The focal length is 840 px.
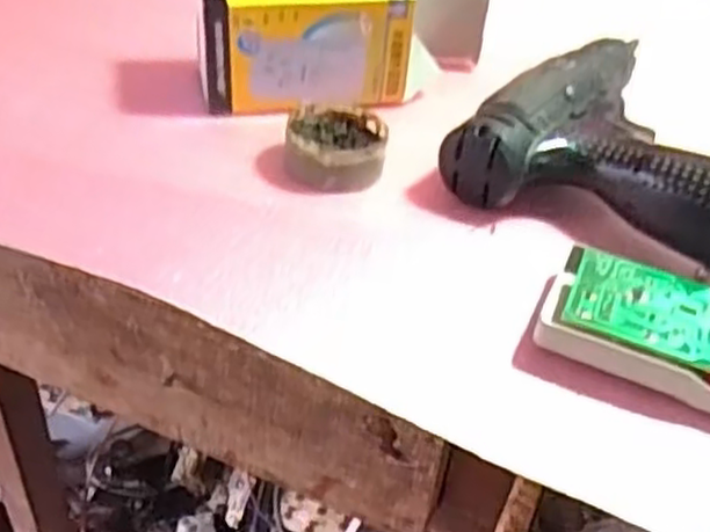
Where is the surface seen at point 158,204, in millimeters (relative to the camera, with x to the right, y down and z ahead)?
(-98, -30, 417)

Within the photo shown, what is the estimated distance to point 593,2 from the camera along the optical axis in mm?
596

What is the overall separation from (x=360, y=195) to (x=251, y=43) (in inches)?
4.30

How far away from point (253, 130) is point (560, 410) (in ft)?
0.78

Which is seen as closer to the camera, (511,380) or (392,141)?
(511,380)

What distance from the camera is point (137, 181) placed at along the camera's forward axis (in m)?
0.43

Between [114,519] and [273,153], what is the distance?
61.8 cm

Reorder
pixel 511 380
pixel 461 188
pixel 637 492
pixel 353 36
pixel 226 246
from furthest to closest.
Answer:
1. pixel 353 36
2. pixel 461 188
3. pixel 226 246
4. pixel 511 380
5. pixel 637 492

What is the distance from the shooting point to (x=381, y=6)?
475 mm

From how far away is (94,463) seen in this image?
0.92m

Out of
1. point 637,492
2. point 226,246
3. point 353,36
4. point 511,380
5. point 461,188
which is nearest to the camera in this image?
point 637,492

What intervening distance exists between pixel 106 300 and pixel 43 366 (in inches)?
4.20

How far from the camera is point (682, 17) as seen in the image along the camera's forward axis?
0.58 meters

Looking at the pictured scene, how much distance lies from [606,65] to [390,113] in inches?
5.01

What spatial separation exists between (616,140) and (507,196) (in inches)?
2.34

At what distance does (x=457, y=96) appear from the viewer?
0.54 meters

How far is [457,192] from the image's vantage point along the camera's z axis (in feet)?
1.45

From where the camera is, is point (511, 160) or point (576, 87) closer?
point (511, 160)

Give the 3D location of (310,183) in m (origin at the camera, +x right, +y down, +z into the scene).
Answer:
(-0.023, -0.042, 0.438)

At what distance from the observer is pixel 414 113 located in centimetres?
51.4

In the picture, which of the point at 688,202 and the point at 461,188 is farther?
the point at 461,188

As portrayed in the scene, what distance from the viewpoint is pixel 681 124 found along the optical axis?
1.642 ft

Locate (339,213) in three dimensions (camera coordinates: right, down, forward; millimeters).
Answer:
(-8, -26, 427)
